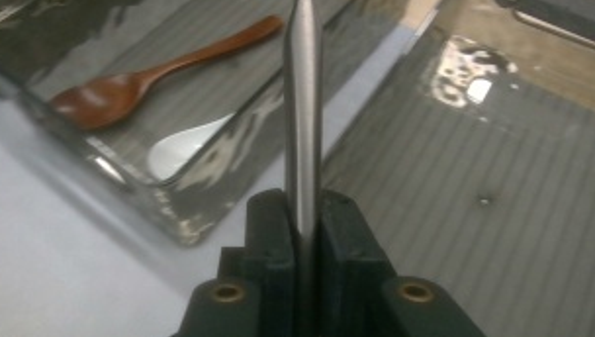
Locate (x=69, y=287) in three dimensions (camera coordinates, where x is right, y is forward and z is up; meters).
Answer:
(-0.128, 0.224, -0.066)

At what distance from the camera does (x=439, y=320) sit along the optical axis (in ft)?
0.206

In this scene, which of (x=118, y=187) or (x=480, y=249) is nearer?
(x=118, y=187)

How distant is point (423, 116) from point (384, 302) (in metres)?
0.250

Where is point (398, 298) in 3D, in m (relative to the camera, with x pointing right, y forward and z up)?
(0.016, 0.067, -0.020)

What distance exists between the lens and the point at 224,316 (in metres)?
0.062

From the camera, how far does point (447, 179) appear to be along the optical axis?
275mm

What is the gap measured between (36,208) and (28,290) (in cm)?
5.3

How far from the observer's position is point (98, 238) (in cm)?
24.0

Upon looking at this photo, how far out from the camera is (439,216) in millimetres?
260

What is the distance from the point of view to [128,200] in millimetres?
242

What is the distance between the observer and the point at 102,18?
0.999ft

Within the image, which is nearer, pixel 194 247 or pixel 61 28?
pixel 194 247

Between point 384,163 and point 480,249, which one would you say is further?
point 384,163

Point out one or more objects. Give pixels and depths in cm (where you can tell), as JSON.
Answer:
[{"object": "wooden spoon", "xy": [137, 79], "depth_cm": 28.4}, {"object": "slim metal utensil", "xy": [302, 77]}, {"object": "white spoon", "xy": [183, 144], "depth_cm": 26.2}]

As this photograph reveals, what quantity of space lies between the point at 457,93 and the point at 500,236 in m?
0.108

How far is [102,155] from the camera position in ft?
0.621

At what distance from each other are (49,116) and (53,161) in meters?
0.085
